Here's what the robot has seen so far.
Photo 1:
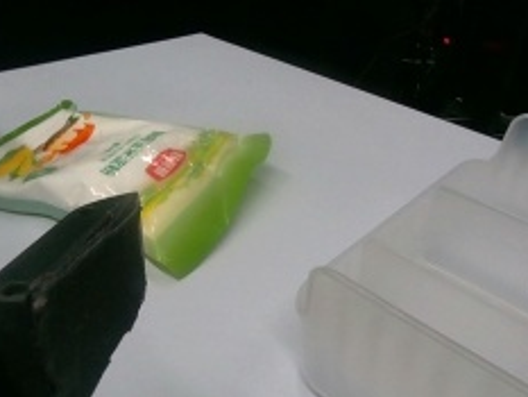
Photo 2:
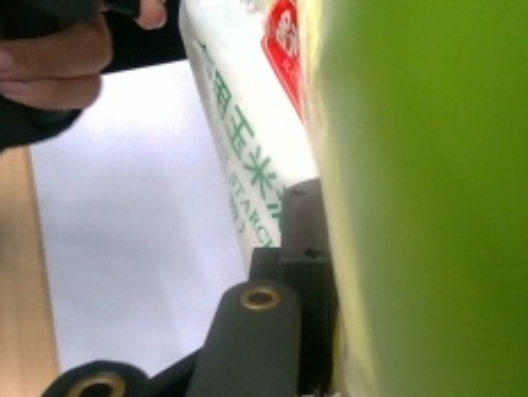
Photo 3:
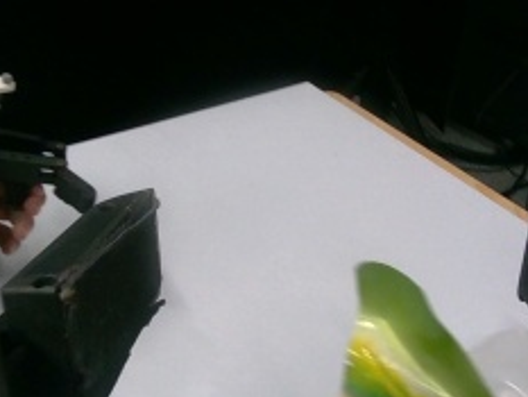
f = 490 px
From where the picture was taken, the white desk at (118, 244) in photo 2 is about forty-three centimetres away.
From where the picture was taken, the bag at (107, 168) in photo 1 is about thirty-five centimetres away.
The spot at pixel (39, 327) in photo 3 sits six centimetres from the camera.
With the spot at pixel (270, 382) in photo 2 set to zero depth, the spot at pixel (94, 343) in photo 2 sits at thirty centimetres.
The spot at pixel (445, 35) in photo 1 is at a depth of one hundred ninety-eight centimetres.
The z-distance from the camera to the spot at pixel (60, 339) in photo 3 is six centimetres.
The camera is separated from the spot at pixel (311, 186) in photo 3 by fifty-seven centimetres.
